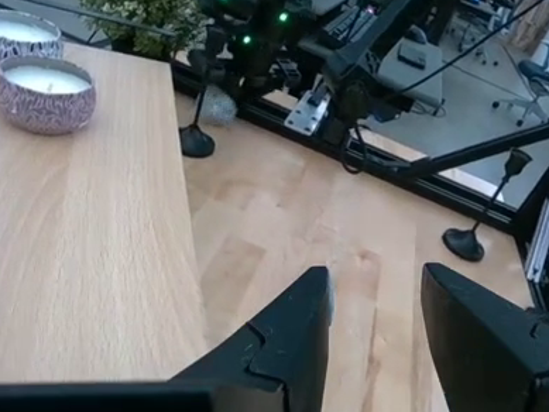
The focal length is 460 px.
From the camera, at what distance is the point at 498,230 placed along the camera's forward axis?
0.74m

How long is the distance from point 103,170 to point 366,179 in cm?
49.2

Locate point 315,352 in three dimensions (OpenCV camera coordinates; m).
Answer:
(0.007, 0.026, 0.080)

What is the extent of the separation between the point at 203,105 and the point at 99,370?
0.53 meters

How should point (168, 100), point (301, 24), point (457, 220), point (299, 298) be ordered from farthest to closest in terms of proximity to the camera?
point (457, 220), point (301, 24), point (168, 100), point (299, 298)

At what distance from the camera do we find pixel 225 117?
27.63 inches

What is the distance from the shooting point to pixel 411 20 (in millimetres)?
666

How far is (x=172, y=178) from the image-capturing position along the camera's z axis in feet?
1.13

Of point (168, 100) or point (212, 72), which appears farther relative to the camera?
point (212, 72)

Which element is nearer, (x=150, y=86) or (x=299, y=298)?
(x=299, y=298)

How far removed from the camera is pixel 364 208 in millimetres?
673

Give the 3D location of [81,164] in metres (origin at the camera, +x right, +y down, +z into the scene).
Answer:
(-0.130, -0.028, 0.327)

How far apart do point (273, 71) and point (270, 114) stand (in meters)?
0.09

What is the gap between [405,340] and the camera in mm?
484

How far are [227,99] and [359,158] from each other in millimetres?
237

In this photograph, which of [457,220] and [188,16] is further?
[457,220]

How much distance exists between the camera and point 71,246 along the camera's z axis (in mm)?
268

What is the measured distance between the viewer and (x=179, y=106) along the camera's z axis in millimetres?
747

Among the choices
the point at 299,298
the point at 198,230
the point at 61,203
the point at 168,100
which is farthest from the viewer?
the point at 198,230

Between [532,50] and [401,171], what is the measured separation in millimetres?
5037

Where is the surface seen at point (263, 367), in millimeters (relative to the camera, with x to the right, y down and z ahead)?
(-1, 22, 62)

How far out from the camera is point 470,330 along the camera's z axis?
0.243 feet

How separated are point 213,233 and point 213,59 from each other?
24.7cm
